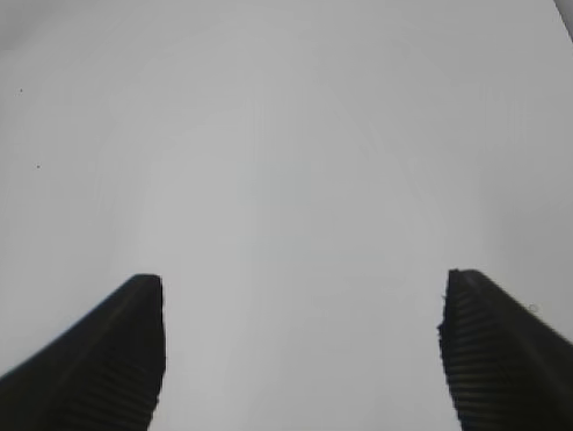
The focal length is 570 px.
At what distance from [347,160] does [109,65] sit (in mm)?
215

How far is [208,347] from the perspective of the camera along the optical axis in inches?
13.98

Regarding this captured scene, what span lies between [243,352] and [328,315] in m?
0.06

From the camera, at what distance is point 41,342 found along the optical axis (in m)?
0.35

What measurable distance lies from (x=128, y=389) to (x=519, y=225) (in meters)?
0.38

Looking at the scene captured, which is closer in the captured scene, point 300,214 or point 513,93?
point 300,214

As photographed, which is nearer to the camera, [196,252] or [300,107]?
[196,252]

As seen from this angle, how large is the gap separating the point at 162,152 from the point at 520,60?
13.42 inches

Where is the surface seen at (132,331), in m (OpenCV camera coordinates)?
(-0.026, 0.020, 0.100)

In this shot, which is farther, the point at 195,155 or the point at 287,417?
the point at 195,155

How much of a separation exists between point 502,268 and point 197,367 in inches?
8.65

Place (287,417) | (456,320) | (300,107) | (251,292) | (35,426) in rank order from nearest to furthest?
(35,426), (456,320), (287,417), (251,292), (300,107)

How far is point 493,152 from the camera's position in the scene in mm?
459

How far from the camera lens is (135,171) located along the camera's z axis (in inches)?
16.65

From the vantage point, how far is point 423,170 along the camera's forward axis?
17.48 inches

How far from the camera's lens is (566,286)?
397 millimetres

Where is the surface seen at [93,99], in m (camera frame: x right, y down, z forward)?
(-0.153, -0.092, 0.458)

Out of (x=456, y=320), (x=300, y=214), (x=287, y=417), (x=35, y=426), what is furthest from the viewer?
(x=300, y=214)

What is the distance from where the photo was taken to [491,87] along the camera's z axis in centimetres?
50.2

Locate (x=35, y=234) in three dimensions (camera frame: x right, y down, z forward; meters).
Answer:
(-0.166, 0.012, 0.389)

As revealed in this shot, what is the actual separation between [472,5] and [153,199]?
382 millimetres

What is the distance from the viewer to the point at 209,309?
1.210 feet

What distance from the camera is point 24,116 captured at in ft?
1.46
